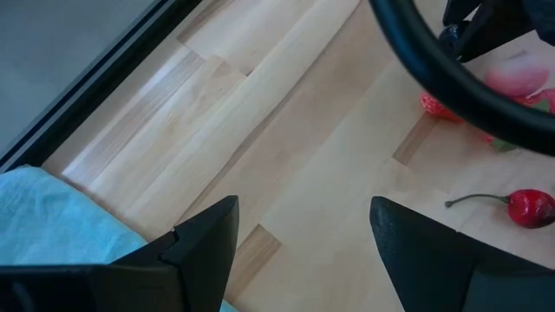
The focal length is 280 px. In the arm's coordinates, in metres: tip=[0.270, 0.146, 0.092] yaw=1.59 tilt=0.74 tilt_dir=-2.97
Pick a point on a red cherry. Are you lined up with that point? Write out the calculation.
Red cherry: at (531, 206)
Spot straight below the gripper: (313, 234)
Error right in the picture ~ 0.126 m
Error up in the picture ~ 0.011 m
Picture right, in the arm's axes = (cos(yaw), sin(yaw)) = (cos(1.59), sin(1.59)) = (-0.019, 1.000)
Picture up, in the arm's axes = (-sin(yaw), cos(yaw)) = (-1.000, -0.019)
Move = error right * picture right + error up * picture up = 0.126 * (-0.019, 1.000) + 0.011 * (-1.000, -0.019) = (-0.013, 0.126) m
Goal = tip + move = (0.270, 0.146) + (-0.013, 0.126) = (0.257, 0.272) m
Distance to move = sqrt((-0.013)**2 + 0.126**2) = 0.127 m
Lined up (within 0.02 m)? 0.127 >= 0.02, so no
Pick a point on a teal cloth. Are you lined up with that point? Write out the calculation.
Teal cloth: at (52, 217)
Spot straight below the gripper: (313, 234)
Error right in the picture ~ -0.204 m
Error up in the picture ~ 0.016 m
Picture right, in the arm's axes = (cos(yaw), sin(yaw)) = (cos(1.59), sin(1.59)) = (-0.019, 1.000)
Picture up, in the arm's axes = (-sin(yaw), cos(yaw)) = (-1.000, -0.019)
Move = error right * picture right + error up * picture up = -0.204 * (-0.019, 1.000) + 0.016 * (-1.000, -0.019) = (-0.012, -0.204) m
Goal = tip + move = (0.270, 0.146) + (-0.012, -0.204) = (0.258, -0.058) m
Distance to move = sqrt((-0.012)**2 + (-0.204)**2) = 0.204 m
Lined up (within 0.02 m)? 0.204 >= 0.02, so no
